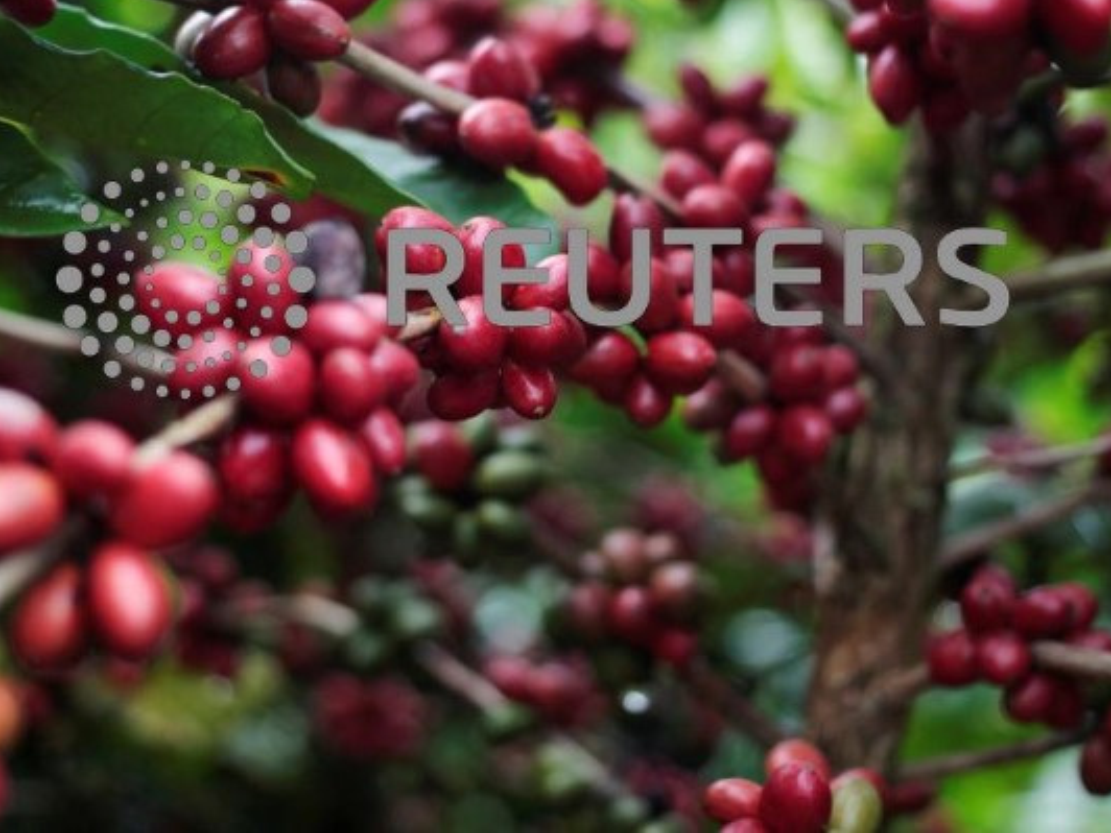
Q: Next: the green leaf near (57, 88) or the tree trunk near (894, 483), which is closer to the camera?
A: the green leaf
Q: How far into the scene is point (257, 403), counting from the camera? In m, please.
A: 0.302 metres
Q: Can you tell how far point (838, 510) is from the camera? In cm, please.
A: 45.3 centimetres
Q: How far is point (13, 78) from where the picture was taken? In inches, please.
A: 14.4 inches
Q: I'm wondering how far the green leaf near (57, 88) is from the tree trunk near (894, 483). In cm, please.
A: 19.4 centimetres
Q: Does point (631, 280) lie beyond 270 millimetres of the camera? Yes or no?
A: yes
